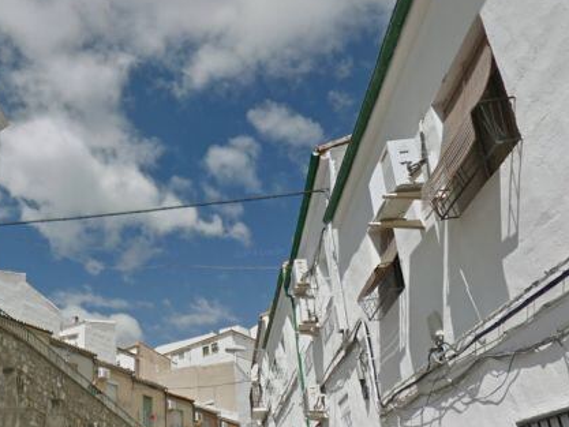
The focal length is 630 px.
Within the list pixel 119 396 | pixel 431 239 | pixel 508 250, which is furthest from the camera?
pixel 119 396

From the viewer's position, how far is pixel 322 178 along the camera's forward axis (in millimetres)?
11784

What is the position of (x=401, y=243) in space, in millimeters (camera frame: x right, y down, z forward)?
(1261, 336, 6916)

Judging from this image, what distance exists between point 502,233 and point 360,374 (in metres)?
4.74

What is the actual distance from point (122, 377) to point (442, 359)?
2688 cm

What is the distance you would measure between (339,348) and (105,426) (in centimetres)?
1204

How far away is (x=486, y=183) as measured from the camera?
498 cm

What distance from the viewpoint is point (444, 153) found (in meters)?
5.01

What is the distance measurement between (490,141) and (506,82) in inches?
18.7

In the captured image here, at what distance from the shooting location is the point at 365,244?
27.8ft

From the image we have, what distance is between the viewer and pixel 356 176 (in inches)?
347

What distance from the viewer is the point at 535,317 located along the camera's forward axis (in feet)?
14.0

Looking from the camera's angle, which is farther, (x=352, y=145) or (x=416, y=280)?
(x=352, y=145)

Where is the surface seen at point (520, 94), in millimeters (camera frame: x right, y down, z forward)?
(1602, -806, 4435)

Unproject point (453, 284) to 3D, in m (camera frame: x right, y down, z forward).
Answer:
(1.47, 0.63, 5.60)

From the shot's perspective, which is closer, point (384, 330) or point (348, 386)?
point (384, 330)

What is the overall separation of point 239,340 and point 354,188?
4194cm

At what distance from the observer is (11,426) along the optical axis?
409 inches

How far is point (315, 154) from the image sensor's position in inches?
454

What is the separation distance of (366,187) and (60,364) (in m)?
9.83

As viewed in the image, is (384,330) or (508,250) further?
(384,330)

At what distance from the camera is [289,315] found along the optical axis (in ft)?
55.7

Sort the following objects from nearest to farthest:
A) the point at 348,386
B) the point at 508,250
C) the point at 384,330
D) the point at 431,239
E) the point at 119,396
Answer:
the point at 508,250
the point at 431,239
the point at 384,330
the point at 348,386
the point at 119,396
